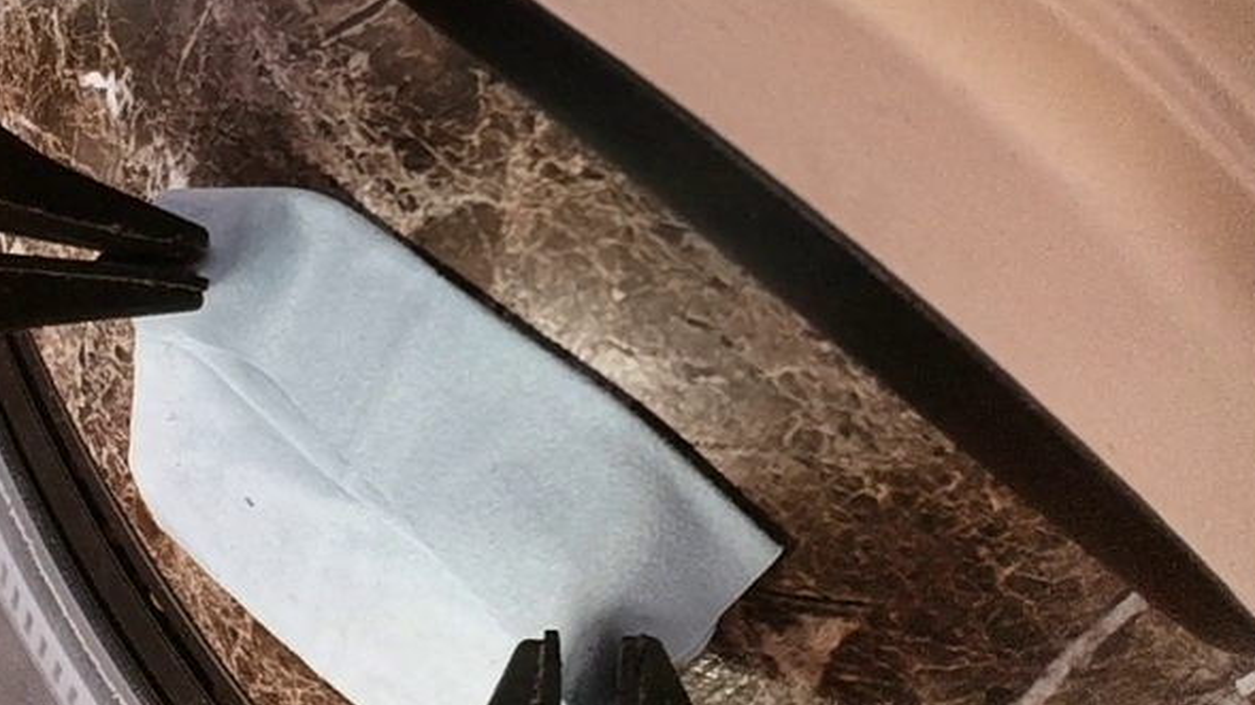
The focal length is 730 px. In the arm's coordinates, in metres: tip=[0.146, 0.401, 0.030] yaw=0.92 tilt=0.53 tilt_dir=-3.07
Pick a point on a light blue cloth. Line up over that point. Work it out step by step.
Light blue cloth: pixel (403, 482)
Spot straight below the gripper: (624, 620)
Gap right in the picture ≈ -0.041 m
Gap up in the picture ≈ 0.018 m
Picture right, in the arm's axes = (cos(yaw), sin(yaw)) = (cos(0.92), sin(0.92)) = (0.606, 0.796)
Picture up, in the arm's axes = (-sin(yaw), cos(yaw)) = (-0.796, 0.606)
Move = gap right × picture right + gap up × picture up = -0.041 × (0.606, 0.796) + 0.018 × (-0.796, 0.606) = (-0.039, -0.022) m
New position = tip + move = (0.146, 0.401) + (-0.039, -0.022) = (0.107, 0.379) m
Distance to move = √((-0.039)² + (-0.022)²) = 0.045 m
Lined up to begin with (within 0.02 m)? 0.045 ≥ 0.02, so no
